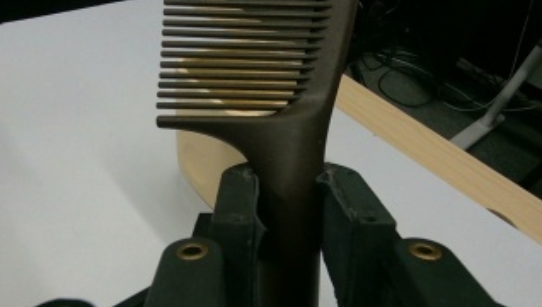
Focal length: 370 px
Relative to the camera, the spot at (234, 26) sits at a depth of 10 cm.
The camera is separated from the spot at (29, 127) by 34 cm.
The distance between the camera and the spot at (445, 173) comes out to 42 cm.
In this image, the depth of the spot at (125, 162) is roughly 33 cm.
In camera coordinates, the spot at (16, 139) has a depth of 33 cm.
As the crow flies, the spot at (392, 241) to the spot at (16, 139) is 36 cm.
